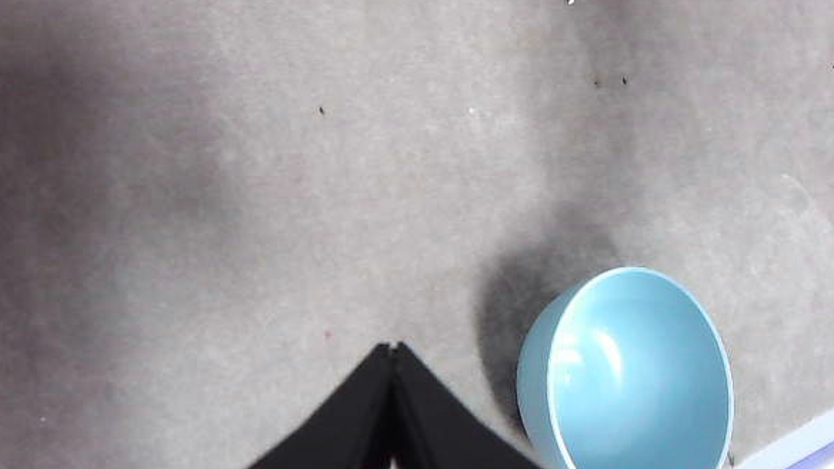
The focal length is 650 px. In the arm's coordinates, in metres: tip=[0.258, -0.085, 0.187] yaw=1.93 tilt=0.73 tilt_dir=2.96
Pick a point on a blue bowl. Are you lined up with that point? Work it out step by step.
Blue bowl: at (623, 375)
Going straight down, the gripper lands at: (223, 397)
Error right in the picture ≈ 0.225 m
Error up in the picture ≈ 0.011 m
Picture right, in the arm's axes = (cos(yaw), sin(yaw)) = (cos(1.93), sin(1.93)) = (-0.352, 0.936)
Picture up, in the arm's axes = (-sin(yaw), cos(yaw)) = (-0.936, -0.352)
Move = error right × picture right + error up × picture up = 0.225 × (-0.352, 0.936) + 0.011 × (-0.936, -0.352) = (-0.089, 0.207) m
Goal = tip + move = (0.258, -0.085) + (-0.089, 0.207) = (0.169, 0.122) m
Length of the move = √((-0.089)² + 0.207²) = 0.225 m
Lined up (within 0.02 m)? 0.225 ≥ 0.02, so no
